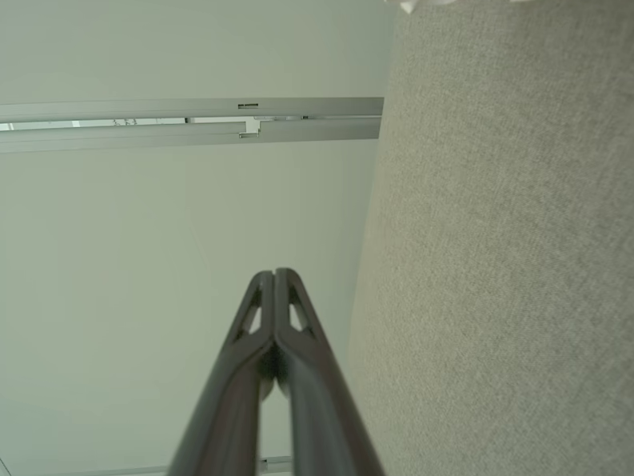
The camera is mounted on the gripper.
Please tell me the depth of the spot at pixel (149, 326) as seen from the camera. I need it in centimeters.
83 cm
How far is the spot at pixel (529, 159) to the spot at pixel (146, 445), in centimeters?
116 cm
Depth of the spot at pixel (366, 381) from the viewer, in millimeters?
430 mm
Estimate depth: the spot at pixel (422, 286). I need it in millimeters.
284 mm
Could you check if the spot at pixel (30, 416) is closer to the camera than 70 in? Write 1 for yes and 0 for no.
1
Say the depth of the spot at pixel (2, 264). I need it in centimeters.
70 cm
